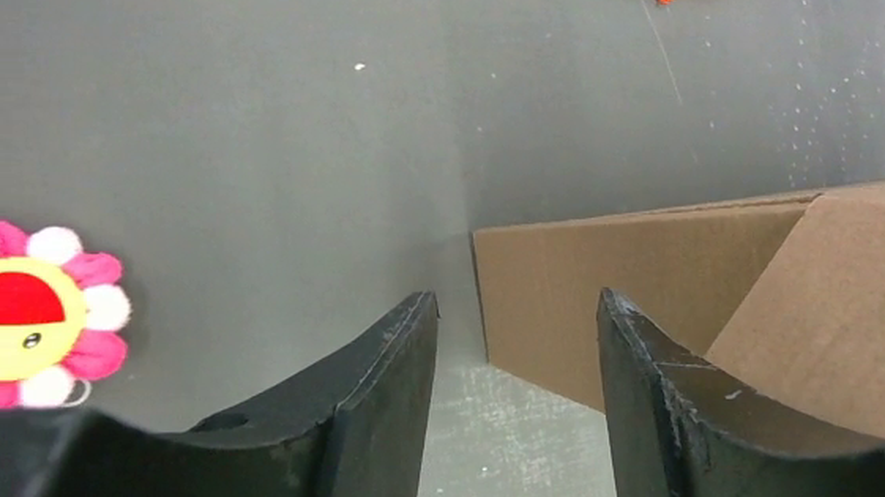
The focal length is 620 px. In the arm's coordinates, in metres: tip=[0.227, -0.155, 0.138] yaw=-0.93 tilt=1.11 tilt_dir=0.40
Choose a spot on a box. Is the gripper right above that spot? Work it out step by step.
Box: at (852, 303)
Going straight down, the gripper lands at: (393, 320)
Offset right in the picture ~ 0.024 m
Offset up in the picture ~ -0.003 m
Picture right, in the arm's axes = (cos(yaw), sin(yaw)) = (cos(-0.93), sin(-0.93)) = (0.598, -0.802)
Picture up, in the arm's axes = (-sin(yaw), cos(yaw)) = (0.802, 0.598)
Move = offset right * picture right + offset up * picture up = 0.024 * (0.598, -0.802) + (-0.003) * (0.802, 0.598) = (0.012, -0.021) m
Target = tip + move = (0.227, -0.155) + (0.012, -0.021) = (0.239, -0.176) m
Length of the move = sqrt(0.012**2 + (-0.021)**2) = 0.024 m
Lined up (within 0.02 m)? 0.024 >= 0.02, so no
